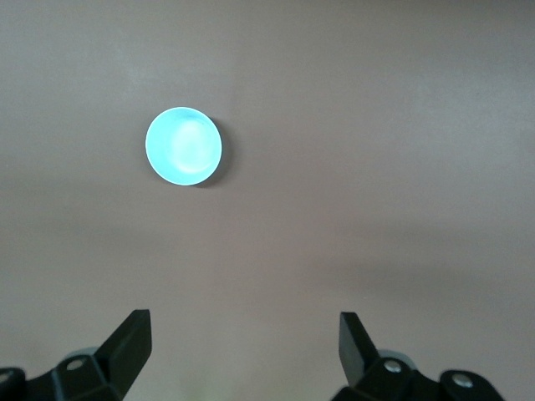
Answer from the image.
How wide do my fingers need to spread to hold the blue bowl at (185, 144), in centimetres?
11.8 centimetres
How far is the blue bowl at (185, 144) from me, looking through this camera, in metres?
0.534 metres
